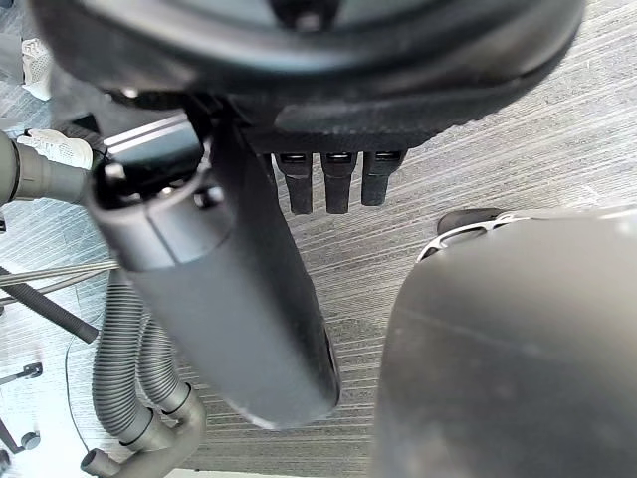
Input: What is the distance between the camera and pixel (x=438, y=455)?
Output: 10.3 cm.
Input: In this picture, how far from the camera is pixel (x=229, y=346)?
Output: 6.5 cm.
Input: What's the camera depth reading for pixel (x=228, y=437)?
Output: 80.0 cm.
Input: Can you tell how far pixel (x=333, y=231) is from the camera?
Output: 67.3 cm.
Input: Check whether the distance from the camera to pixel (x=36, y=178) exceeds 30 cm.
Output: Yes.
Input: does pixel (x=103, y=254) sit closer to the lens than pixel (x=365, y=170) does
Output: No.
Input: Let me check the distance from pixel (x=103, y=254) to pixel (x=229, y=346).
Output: 108.5 cm.
